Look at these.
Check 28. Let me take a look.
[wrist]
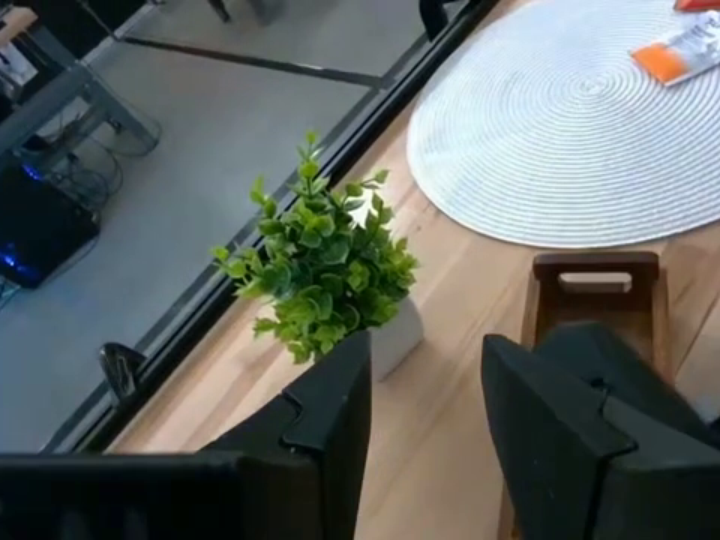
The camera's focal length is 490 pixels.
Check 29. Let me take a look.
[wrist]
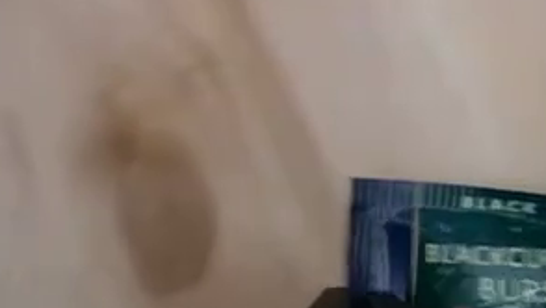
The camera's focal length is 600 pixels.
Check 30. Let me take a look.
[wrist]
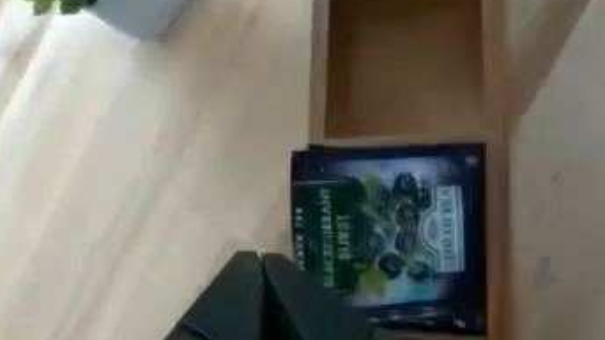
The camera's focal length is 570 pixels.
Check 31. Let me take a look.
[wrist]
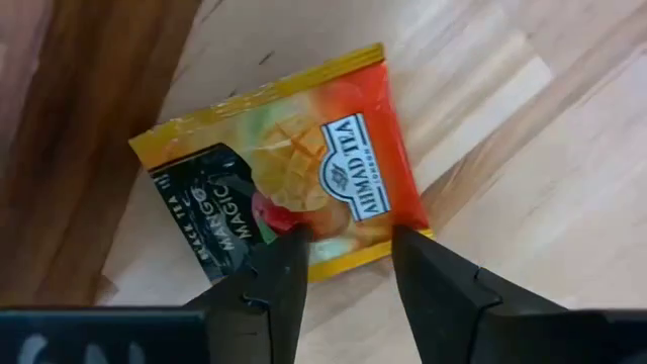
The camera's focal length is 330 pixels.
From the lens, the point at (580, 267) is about 0.108 m away.
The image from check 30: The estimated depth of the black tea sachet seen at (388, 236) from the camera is 0.221 m.
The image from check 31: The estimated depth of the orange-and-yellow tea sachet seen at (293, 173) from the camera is 0.092 m.
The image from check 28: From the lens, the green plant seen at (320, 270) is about 0.292 m away.
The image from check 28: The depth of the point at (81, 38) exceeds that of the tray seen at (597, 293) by 3.662 m.
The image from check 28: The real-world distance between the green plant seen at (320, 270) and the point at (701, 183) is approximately 0.285 m.
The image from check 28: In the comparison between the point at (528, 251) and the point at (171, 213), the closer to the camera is the point at (528, 251).
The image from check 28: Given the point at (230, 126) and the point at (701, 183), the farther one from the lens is the point at (230, 126).
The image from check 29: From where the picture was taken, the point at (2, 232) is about 0.106 m away.
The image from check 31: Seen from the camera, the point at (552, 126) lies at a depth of 0.097 m.
